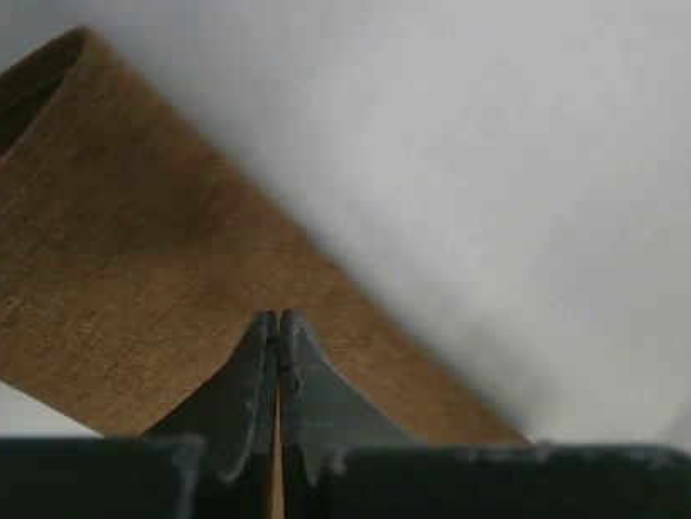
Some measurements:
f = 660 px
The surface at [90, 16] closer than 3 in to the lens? no
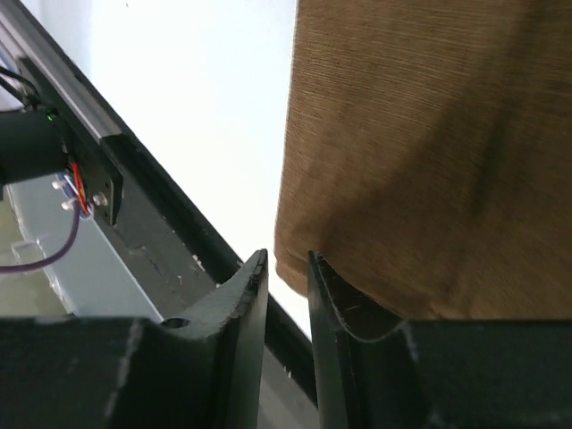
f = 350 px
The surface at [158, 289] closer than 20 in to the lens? yes
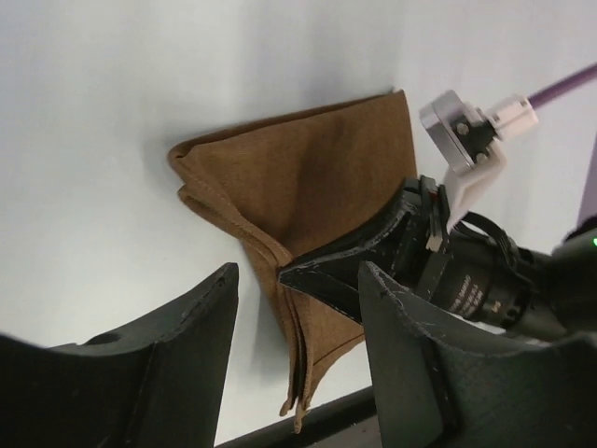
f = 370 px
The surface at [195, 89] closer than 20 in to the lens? yes
